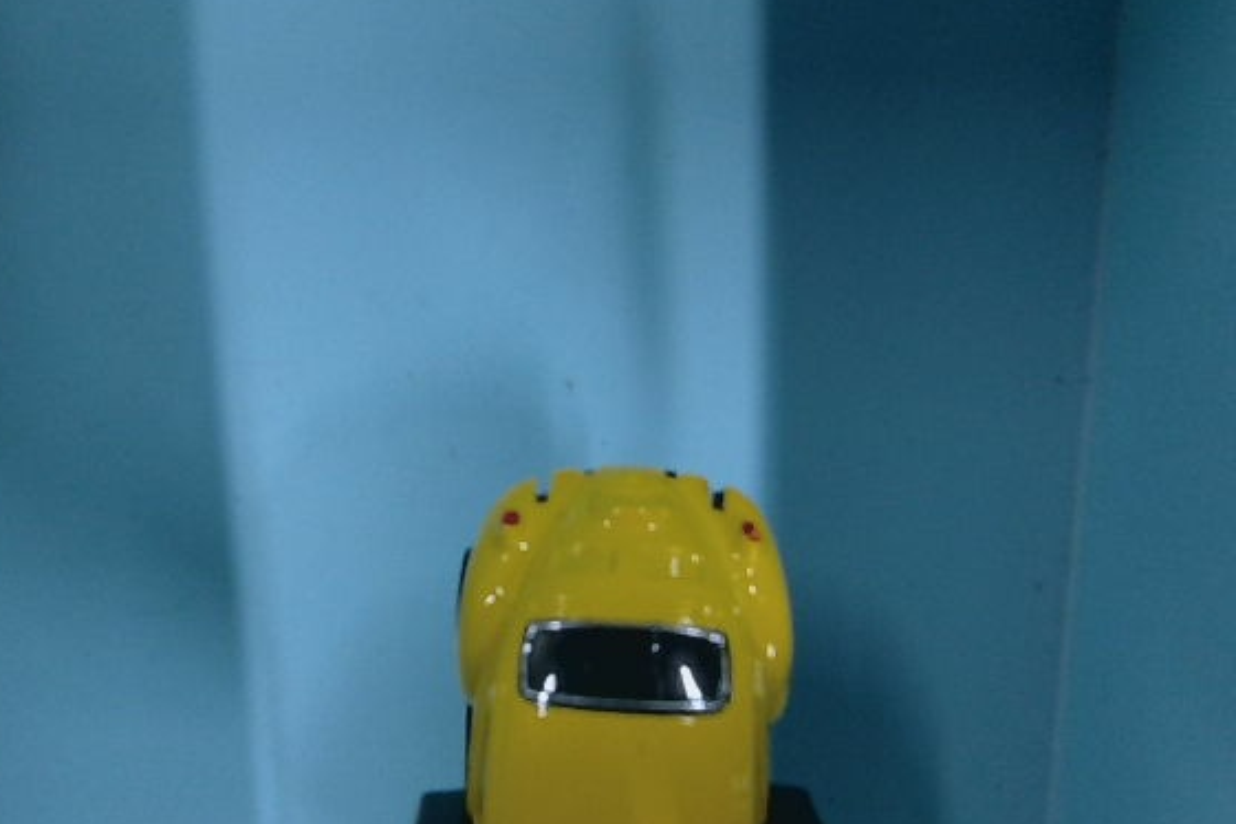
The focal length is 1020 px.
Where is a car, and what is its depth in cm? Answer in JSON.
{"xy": [620, 703], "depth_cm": 13.3}
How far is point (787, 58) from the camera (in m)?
0.174
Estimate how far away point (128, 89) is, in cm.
17.5
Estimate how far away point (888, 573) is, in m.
0.193
